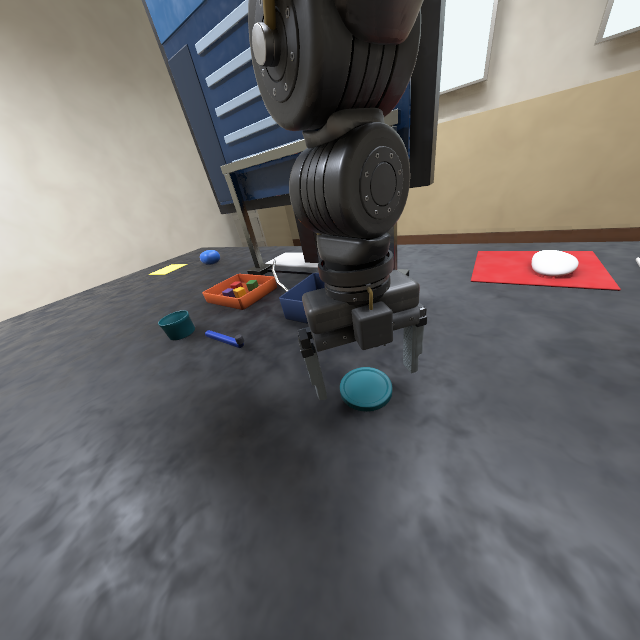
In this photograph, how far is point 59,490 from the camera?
278mm

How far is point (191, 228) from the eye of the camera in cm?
324.3

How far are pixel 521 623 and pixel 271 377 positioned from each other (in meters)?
0.323

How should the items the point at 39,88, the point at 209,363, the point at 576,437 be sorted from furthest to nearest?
the point at 39,88 > the point at 209,363 > the point at 576,437

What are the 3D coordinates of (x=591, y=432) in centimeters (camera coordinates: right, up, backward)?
(26.7, -11.1, -23.0)

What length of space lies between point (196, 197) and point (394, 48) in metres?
3.880

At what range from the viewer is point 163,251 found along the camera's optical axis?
3.005m

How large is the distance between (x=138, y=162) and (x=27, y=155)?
86.8 centimetres

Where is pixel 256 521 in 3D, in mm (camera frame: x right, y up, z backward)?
(-59, -188, -217)

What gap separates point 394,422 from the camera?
0.901 ft

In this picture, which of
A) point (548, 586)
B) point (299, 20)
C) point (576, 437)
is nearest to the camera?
point (299, 20)

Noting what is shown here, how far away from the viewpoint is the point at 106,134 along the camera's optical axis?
240.9 cm

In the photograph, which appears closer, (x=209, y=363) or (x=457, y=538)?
(x=457, y=538)

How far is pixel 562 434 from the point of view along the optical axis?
233 millimetres

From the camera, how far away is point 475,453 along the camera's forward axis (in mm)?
232

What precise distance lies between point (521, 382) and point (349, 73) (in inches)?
13.96

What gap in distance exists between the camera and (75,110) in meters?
2.212

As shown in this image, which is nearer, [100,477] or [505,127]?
[100,477]

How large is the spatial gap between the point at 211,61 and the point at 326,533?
93.9 cm

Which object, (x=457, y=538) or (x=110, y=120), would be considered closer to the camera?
(x=457, y=538)

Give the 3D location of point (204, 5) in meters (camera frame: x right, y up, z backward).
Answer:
(-0.255, 0.695, -0.515)

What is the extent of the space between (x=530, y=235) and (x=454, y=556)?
3.257m

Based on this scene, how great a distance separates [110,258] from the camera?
258.9cm
